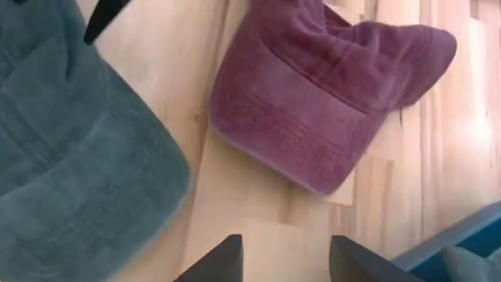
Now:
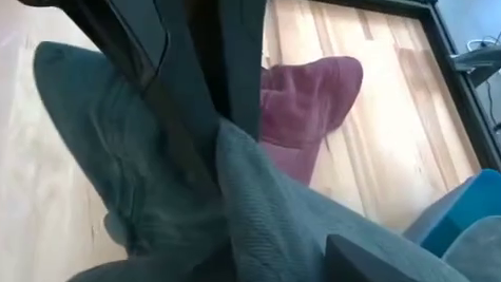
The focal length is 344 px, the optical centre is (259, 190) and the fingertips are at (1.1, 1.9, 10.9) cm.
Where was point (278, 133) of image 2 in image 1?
[348, 89]
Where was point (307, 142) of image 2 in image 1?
[374, 108]
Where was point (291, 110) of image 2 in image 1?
[368, 68]
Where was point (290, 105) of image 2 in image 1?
[369, 63]
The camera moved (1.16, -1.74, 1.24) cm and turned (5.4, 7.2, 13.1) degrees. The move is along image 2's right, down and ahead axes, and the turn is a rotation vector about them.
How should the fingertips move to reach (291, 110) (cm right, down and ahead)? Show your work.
Same point in image 1: (368, 68)
Lens distortion: small, but the parallax is too slight for a reliable depth
Depth ≈ 27.6 cm
Right of the camera = (x − centre x) × depth ÷ focal length = (291 − 259) × 27.6 ÷ 344 = 2.6 cm
Down from the camera = (y − centre y) × depth ÷ focal length = (110 − 190) × 27.6 ÷ 344 = -6.4 cm
From the fingertips = (right, down, depth) − fingertips = (2.6, -6.4, 27.6) − (1.1, 1.9, 10.9) = (1.5, -8.3, 16.7) cm
If I closed now, would that point be between the fingertips? no
